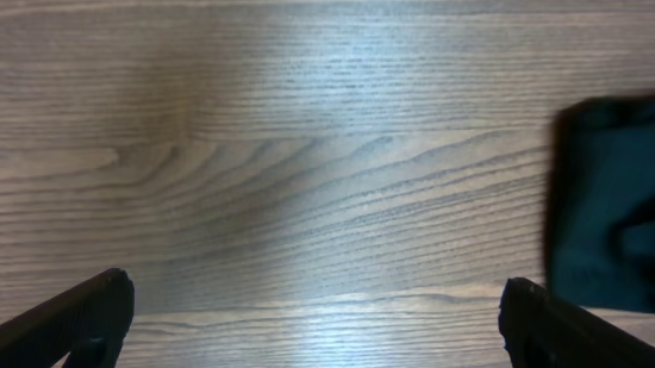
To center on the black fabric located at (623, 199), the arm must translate right.
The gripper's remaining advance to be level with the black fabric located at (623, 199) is 175 millimetres.
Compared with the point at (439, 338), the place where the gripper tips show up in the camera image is higher.
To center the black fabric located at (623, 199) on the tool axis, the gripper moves 230 millimetres right and 85 millimetres down.
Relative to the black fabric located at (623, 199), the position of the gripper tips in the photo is lower.
